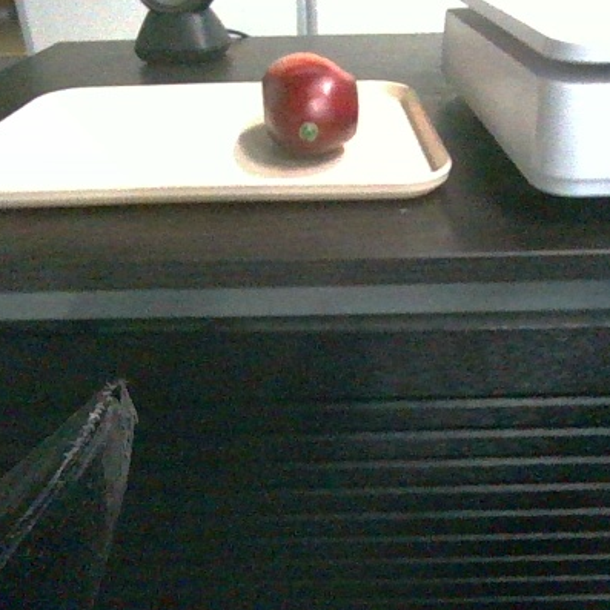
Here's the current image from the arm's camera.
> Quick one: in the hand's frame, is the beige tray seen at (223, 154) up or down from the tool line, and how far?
down by 7.2 centimeters
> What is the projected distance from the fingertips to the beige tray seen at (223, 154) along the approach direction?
31.8 centimeters
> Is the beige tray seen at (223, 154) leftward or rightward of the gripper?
left
